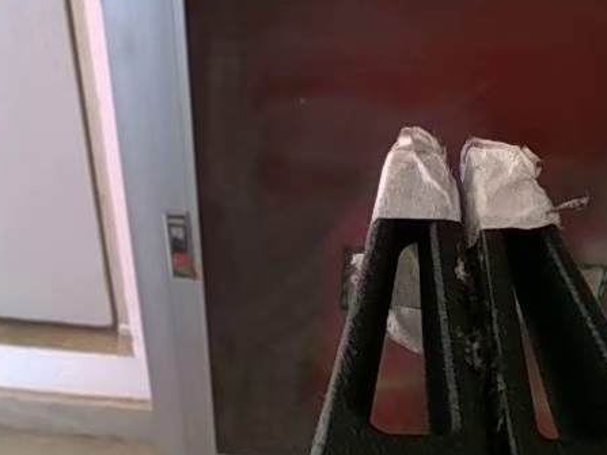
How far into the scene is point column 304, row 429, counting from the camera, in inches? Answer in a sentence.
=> It's 43.6 inches away.
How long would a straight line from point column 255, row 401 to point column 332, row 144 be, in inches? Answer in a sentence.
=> The distance is about 15.4 inches.
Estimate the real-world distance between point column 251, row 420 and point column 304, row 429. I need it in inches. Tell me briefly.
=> Looks like 2.7 inches.
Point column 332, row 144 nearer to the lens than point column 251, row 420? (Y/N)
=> Y.
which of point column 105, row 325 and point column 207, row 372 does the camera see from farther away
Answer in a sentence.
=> Point column 105, row 325 lies farther out.
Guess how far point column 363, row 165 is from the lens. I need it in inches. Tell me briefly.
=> Close to 32.8 inches.
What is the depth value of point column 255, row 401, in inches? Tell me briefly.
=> Roughly 42.2 inches.
